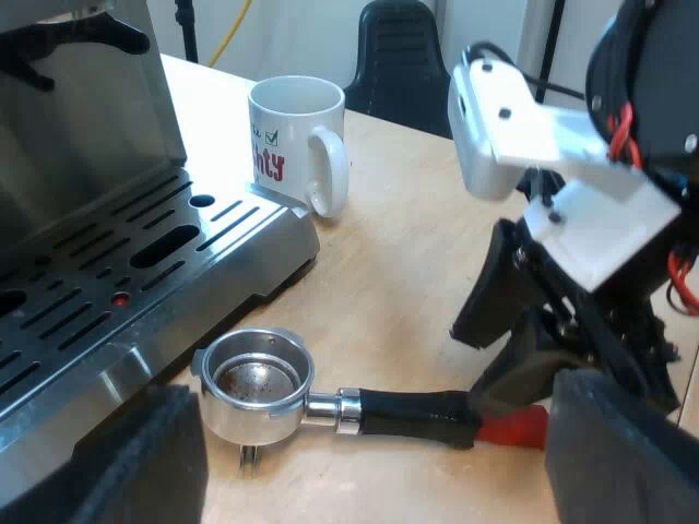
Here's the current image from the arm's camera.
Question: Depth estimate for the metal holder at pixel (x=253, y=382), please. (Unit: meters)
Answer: Approximately 0.364 meters.

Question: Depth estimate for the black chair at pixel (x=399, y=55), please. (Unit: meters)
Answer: Approximately 1.185 meters.

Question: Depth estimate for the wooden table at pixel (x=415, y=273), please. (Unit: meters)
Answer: Approximately 0.523 meters.

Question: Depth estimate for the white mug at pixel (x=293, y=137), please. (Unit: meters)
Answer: Approximately 0.534 meters.

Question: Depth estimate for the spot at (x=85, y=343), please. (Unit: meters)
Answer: Approximately 0.367 meters.

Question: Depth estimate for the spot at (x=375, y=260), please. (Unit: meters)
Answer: Approximately 0.534 meters.

